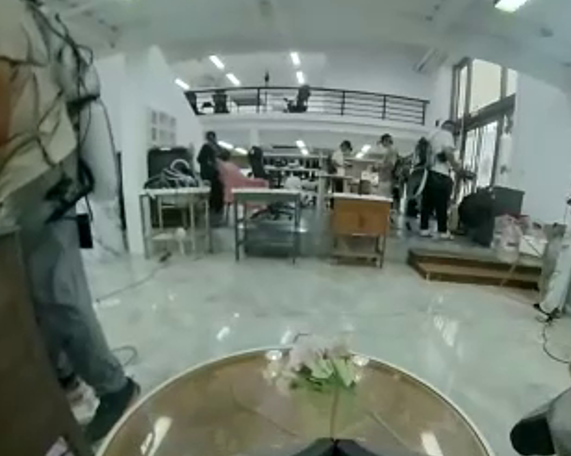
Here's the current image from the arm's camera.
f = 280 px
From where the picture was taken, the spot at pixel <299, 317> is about 65in away.
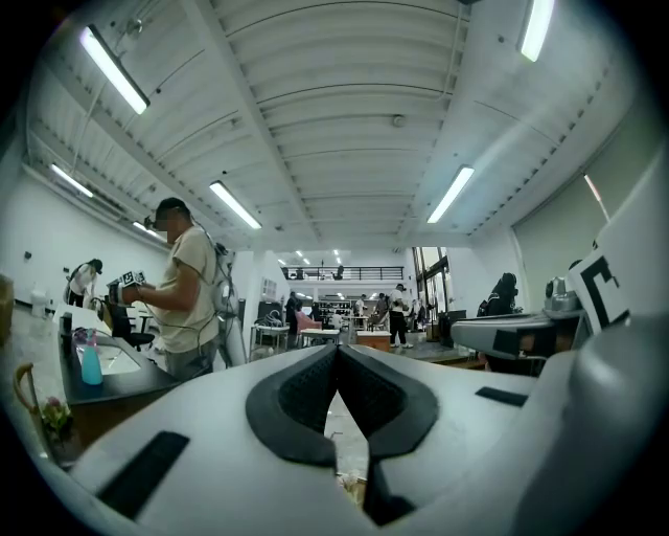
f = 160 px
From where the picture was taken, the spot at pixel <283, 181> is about 69in away.
